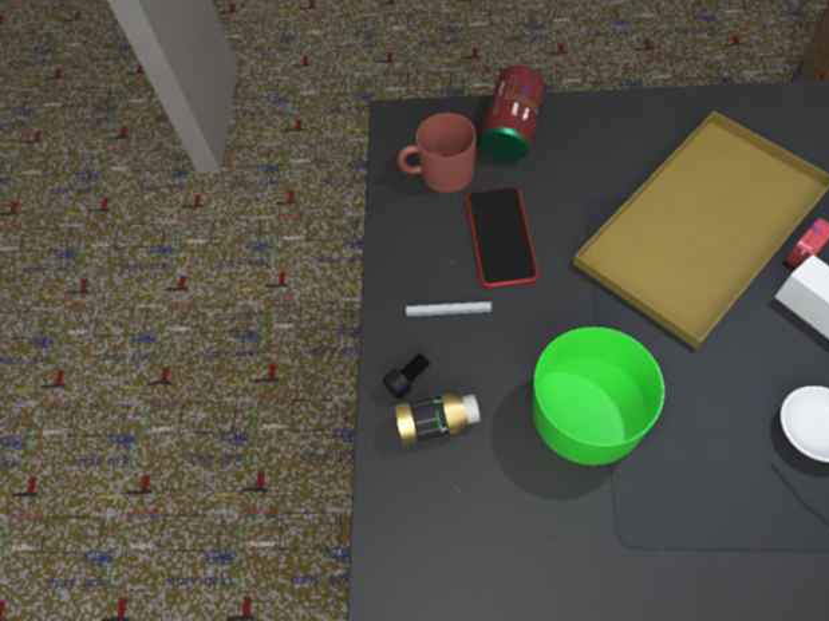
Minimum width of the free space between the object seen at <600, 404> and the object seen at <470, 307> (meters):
0.103
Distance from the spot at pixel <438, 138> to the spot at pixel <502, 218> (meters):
0.146
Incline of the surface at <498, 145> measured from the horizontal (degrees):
90
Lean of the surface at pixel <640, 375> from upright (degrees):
3
